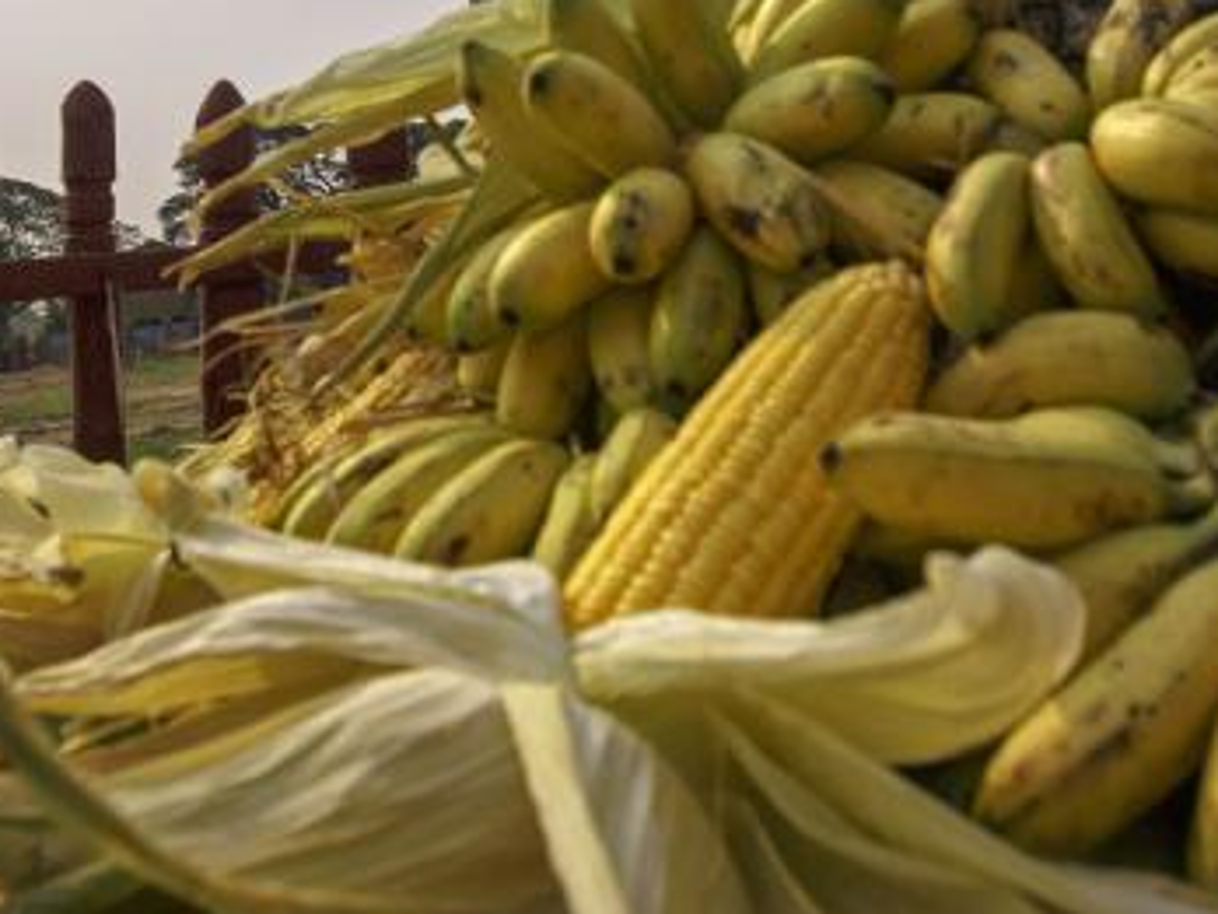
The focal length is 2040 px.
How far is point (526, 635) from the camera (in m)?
0.515
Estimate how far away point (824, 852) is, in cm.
50.7
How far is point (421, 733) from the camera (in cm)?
49.5
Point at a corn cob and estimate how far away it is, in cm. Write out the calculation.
Position in the image: (761, 464)
Endpoints: (586, 625), (918, 274)
Apparent size = √((918 - 586)² + (625 - 274)²) = 483 px
True size ≈ 13.6 cm
Depth = focal length · true size / apparent size = 2040 · 13.6 / 483 = 57.4 cm
